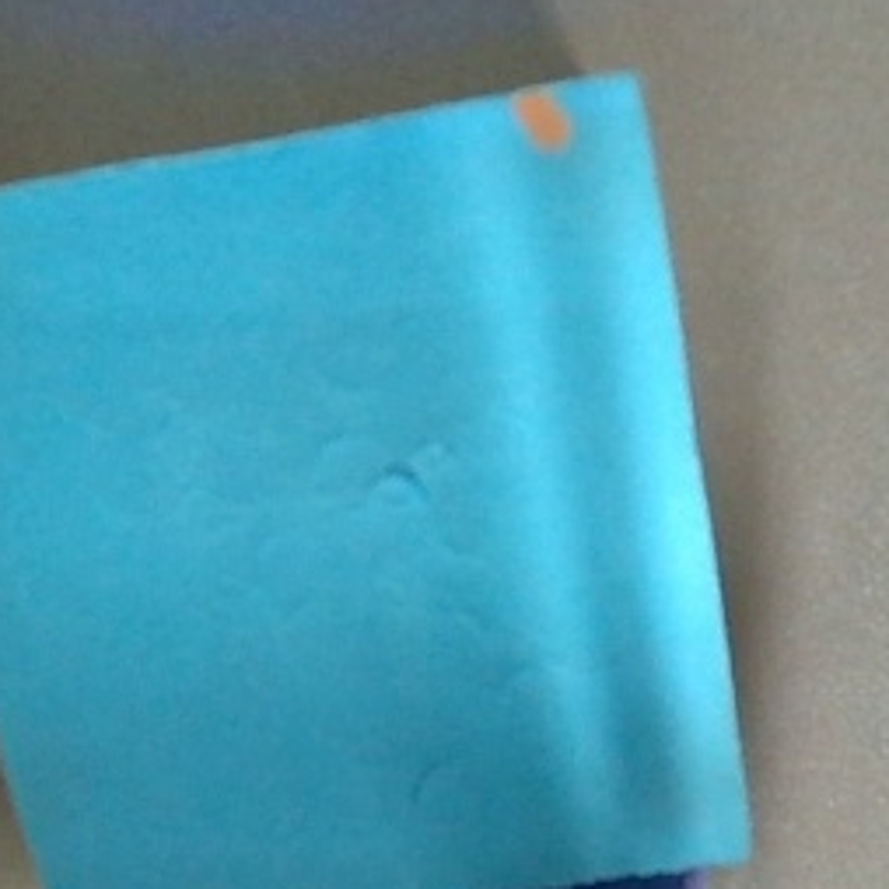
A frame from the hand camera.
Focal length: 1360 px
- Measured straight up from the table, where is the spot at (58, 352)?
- approx. 6.3 cm
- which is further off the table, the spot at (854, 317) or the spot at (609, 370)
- the spot at (609, 370)
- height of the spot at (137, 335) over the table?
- approx. 6.2 cm
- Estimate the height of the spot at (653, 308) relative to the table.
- approx. 6.0 cm
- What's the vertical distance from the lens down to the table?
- approx. 15.7 cm
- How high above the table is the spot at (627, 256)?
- approx. 6.0 cm
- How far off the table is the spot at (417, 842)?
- approx. 6.2 cm
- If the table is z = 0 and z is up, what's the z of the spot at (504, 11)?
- approx. 0.0 cm
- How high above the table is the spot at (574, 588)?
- approx. 6.0 cm
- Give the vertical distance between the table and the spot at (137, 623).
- approx. 6.3 cm
